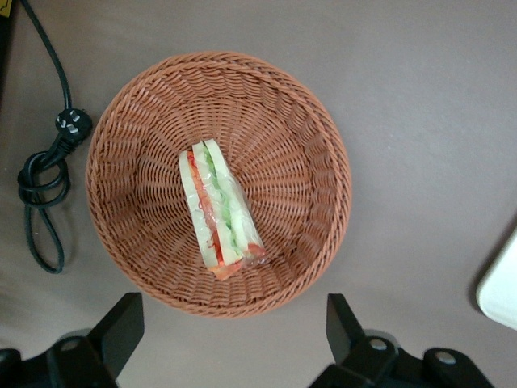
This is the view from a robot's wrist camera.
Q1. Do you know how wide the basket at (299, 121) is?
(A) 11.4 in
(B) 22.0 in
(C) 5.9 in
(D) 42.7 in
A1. A

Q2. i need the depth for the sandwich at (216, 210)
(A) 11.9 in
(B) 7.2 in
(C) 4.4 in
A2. A

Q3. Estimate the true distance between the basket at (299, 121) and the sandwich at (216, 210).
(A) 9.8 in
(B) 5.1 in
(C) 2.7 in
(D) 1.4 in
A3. B

